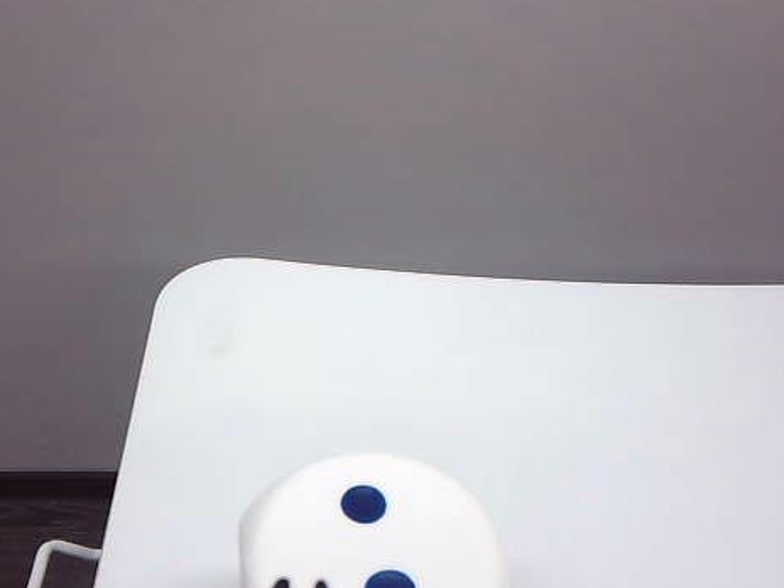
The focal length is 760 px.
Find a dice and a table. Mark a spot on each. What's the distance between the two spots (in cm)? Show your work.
Dice: at (435, 544), depth ≈ 23.3 cm
Table: at (629, 436), depth ≈ 38.8 cm
Gap across the image ≈ 11.1 cm
Depth gap = 38.8 - 23.3 = 15.5 cm
Distance = √(gap across the image² + depth gap²) = √(11.1² + 15.5²) = 19.1 cm
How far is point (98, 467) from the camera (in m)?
1.119
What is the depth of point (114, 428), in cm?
106.5
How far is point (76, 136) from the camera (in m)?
0.785
